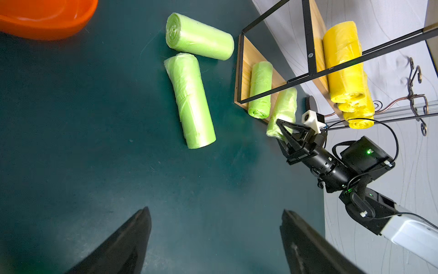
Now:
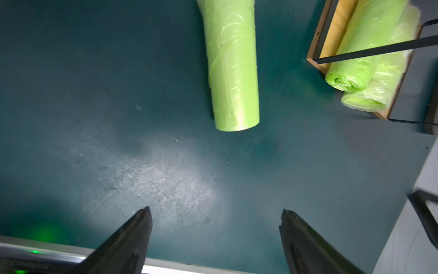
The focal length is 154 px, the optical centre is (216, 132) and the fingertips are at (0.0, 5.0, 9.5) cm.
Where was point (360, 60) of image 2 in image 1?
[261, 100]
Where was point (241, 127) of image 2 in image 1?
[205, 143]
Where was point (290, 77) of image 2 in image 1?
[227, 113]
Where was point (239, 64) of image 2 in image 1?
[198, 105]
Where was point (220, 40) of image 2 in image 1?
[186, 92]
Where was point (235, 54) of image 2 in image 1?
[195, 99]
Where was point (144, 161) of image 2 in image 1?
[137, 182]
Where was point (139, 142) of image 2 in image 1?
[132, 166]
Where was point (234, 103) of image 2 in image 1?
[199, 128]
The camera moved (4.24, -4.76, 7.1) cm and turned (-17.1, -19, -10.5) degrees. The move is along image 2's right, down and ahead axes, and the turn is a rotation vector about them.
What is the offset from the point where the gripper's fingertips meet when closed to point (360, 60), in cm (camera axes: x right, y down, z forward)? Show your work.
Match in image 1: (261, 100)
Lens distortion: small, but non-square pixels can throw off triangulation
Estimated depth ≈ 19.9 cm
Right of the camera ≈ 18.6 cm
Down from the camera ≈ -8.8 cm
Offset = (right, down, depth) - fingertips = (18.6, -8.8, 19.9) - (0.0, 5.0, 9.5) = (18.6, -13.8, 10.4) cm
Would the fingertips close on that exact spot? no
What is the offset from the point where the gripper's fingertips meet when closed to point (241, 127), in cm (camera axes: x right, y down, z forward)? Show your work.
Match in image 1: (205, 143)
Lens distortion: small
Without the rotation = (205, 143) rotated by (17.1, 19, 10.5) degrees = (260, 98)
Disparity in y = 98 - 127 = -29 px
Pixels from centre = 98 - 132 = -34 px
Depth = (focal length · move down - pixels from centre · move ahead) / disparity = (154 · (-4.76) - (-34) · 7.1) / (-29) = (-733.04 - (-241.4)) / (-29) = -491.64 / (-29) = 17.0 cm
Right of the camera = (x - centre x) · depth / focal length = (241 - 216) · 17.0 / 154 = 2.8 cm
Down from the camera = (y - centre y) · depth / focal length = (127 - 132) · 17.0 / 154 = -0.6 cm
Offset = (right, down, depth) - fingertips = (2.8, -0.6, 17.0) - (0.0, 5.0, 9.5) = (2.8, -5.6, 7.5) cm
Would the fingertips close on that exact spot? no
